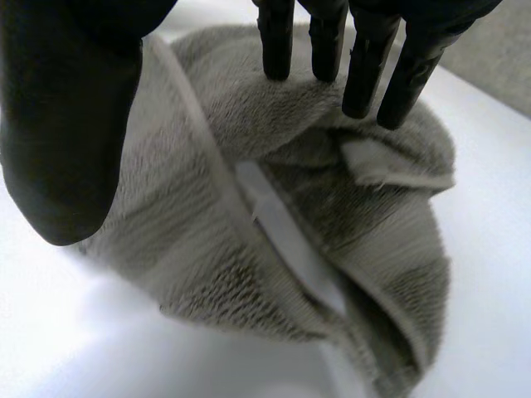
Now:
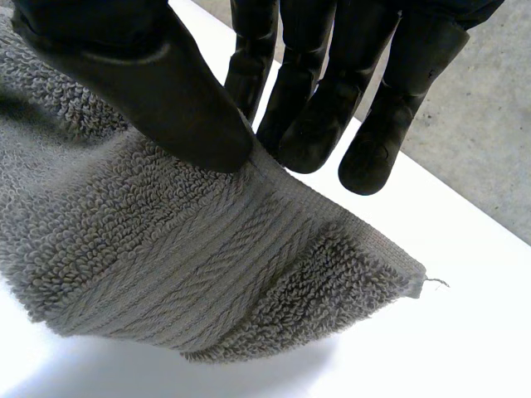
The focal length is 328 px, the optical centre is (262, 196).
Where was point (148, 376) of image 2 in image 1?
[285, 362]
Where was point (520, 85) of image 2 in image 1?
out of view
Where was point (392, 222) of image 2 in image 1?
[525, 207]
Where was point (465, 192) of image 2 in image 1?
out of view
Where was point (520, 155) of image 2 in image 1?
out of view
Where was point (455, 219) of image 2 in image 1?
out of view
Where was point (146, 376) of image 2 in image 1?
[283, 363]
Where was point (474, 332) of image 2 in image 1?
out of view
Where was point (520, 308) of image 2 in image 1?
out of view
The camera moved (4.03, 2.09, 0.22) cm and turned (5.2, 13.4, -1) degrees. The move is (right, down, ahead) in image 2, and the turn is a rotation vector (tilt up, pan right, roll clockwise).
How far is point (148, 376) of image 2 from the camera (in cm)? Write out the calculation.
Same point in image 1: (285, 362)
Lens distortion: small
With the camera's turn undone = (285, 362) rotated by (-5.2, -13.4, 1) degrees = (203, 404)
Shift in x = 203 − 148 = 55 px
Pixels from centre = 203 − 262 = -59 px
Depth = (focal length × move right − pixels from centre × move ahead) ÷ shift = (328 × 4.03 − (-59) × 0.22) ÷ 55 = (1321.84 − (-12.98)) ÷ 55 = 1334.82 ÷ 55 = 24.3 cm
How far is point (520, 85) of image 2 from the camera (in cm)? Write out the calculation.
Same point in image 1: out of view, so can't triangulate
Depth by eye ≈ 50.2 cm
